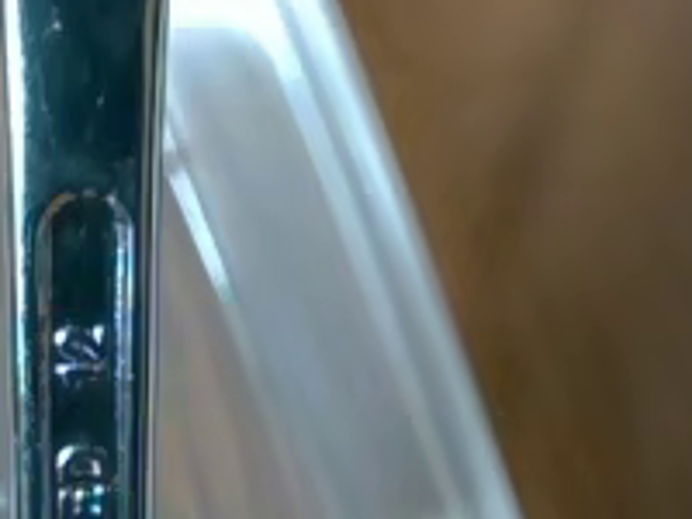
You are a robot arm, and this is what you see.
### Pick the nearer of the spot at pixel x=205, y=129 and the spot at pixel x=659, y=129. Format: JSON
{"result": "spot at pixel x=205, y=129"}

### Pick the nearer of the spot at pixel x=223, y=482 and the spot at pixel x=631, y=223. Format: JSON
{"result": "spot at pixel x=223, y=482"}

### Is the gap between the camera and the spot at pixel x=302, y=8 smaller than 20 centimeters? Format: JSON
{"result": false}

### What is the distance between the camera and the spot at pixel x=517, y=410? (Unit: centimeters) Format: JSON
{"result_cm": 35.2}

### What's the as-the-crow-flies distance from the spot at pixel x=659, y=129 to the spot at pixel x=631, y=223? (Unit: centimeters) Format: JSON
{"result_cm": 2.9}

